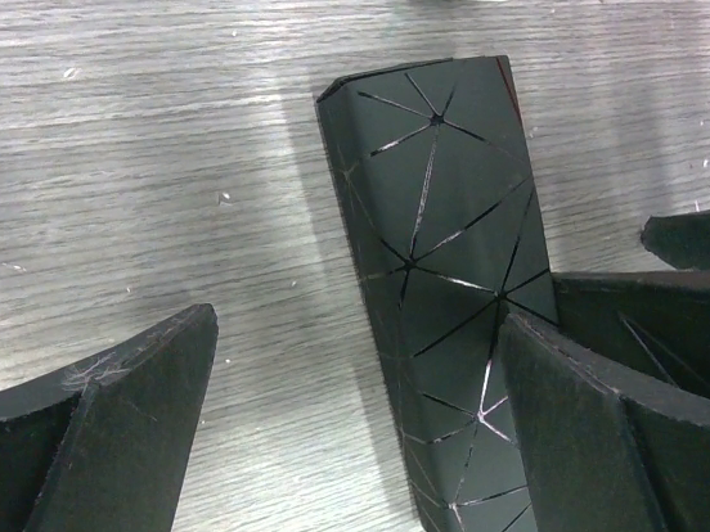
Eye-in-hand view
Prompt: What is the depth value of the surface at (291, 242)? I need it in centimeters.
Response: ~16.6 centimeters

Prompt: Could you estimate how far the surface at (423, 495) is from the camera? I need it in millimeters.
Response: ~172 millimeters

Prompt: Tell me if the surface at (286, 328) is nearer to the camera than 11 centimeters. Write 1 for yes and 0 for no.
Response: 0

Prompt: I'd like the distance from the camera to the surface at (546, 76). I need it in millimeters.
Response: ~189 millimeters

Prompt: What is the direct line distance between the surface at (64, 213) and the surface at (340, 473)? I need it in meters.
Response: ~0.124 meters

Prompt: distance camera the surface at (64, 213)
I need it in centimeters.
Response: ~14.4 centimeters

